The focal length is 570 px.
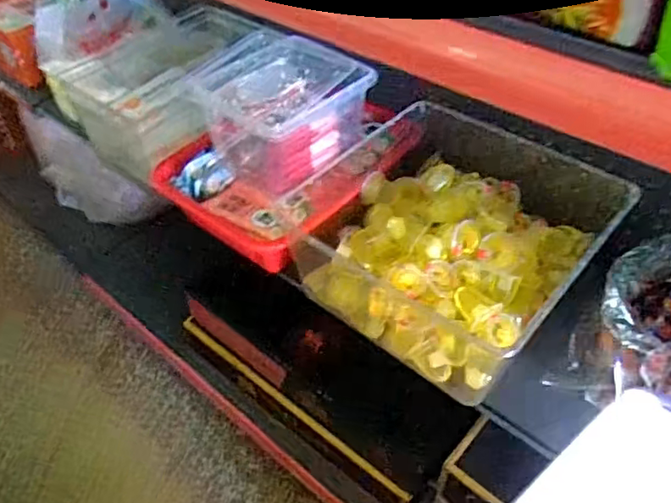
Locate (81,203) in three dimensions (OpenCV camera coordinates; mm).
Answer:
(-703, -133, 1559)

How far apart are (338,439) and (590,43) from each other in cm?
75.9

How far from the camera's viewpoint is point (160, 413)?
1254mm

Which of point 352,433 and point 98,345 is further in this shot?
point 98,345

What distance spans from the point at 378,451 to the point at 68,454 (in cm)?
73.0

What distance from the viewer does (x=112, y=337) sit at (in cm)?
138.6

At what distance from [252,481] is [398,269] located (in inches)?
26.47

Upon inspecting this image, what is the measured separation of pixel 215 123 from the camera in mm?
786

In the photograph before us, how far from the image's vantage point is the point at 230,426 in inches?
47.25

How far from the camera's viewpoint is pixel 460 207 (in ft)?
2.39

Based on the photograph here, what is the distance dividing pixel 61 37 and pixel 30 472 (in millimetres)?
893

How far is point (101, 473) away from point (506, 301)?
95.0cm

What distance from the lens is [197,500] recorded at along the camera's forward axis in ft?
3.65

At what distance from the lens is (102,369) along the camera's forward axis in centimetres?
134.3

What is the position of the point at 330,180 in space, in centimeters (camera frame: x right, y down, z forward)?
(-0.7, -9.9, 79.8)

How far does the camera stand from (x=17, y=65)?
1.26 metres

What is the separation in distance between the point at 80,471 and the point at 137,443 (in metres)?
0.13

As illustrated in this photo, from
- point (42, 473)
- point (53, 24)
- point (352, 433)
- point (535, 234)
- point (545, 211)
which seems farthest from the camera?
point (42, 473)

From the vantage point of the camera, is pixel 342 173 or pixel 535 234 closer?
pixel 535 234

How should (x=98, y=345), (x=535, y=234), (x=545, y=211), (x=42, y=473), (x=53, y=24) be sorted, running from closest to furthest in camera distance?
(x=535, y=234), (x=545, y=211), (x=53, y=24), (x=42, y=473), (x=98, y=345)

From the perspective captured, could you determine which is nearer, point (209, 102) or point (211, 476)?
point (209, 102)

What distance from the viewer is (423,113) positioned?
2.662 ft

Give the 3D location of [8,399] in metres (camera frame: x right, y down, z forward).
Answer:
(-0.773, 0.350, 1.325)
